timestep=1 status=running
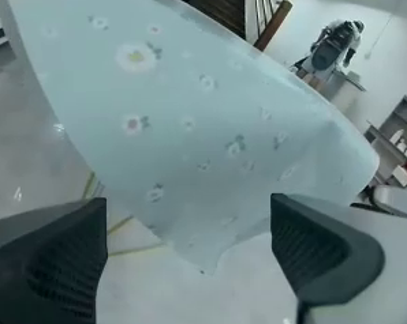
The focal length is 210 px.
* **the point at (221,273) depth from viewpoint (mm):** 798
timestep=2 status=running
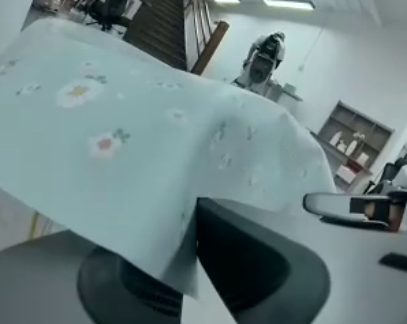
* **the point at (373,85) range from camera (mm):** 2383
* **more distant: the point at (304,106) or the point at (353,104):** point at (304,106)
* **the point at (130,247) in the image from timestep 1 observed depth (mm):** 687
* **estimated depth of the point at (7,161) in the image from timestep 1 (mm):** 586
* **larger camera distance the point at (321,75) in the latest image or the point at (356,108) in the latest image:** point at (321,75) in the latest image
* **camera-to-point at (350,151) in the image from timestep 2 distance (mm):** 2529
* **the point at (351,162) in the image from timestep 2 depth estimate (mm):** 2326
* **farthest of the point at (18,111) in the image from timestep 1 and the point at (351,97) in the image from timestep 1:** point at (351,97) in the image from timestep 1
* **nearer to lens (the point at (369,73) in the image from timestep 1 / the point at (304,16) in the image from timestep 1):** point at (369,73) in the image from timestep 1
